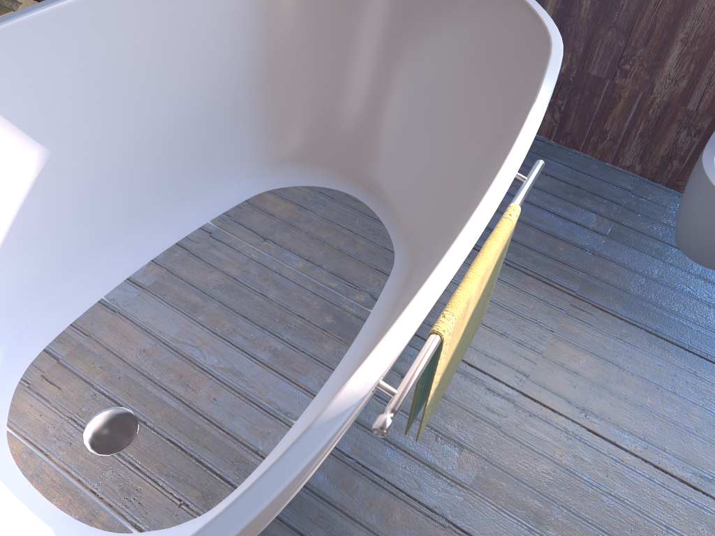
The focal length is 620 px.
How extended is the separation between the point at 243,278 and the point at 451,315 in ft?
2.95

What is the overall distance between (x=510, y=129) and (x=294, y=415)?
2.78 feet

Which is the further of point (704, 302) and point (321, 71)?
point (321, 71)

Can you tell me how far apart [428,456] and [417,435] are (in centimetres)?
25

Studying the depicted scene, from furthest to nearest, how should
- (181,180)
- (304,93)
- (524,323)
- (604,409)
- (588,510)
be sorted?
(304,93) → (181,180) → (524,323) → (604,409) → (588,510)

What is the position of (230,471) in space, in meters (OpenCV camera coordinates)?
(-0.28, 0.45, 1.38)

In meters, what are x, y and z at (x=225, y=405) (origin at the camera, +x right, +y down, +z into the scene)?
(-0.32, 0.33, 1.49)

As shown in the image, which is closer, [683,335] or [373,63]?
[683,335]

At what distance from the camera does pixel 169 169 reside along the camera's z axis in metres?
1.82

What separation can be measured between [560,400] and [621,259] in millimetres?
584

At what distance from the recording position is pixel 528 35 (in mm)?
1566

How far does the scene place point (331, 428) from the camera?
756mm

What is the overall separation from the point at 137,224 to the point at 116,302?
0.80 ft

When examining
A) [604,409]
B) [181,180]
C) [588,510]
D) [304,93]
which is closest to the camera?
[588,510]

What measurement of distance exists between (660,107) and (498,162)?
105 centimetres

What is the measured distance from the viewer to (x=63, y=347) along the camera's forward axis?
157 cm

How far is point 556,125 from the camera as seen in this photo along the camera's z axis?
2.27 m

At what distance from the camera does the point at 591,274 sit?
73.0 inches

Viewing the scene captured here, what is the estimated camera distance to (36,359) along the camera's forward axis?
5.07 ft

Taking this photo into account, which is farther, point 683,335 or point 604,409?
point 683,335

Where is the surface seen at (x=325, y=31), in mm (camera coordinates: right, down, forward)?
(-101, -736, 1928)

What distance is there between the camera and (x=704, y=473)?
1.45 m

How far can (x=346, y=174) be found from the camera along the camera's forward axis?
2.06m
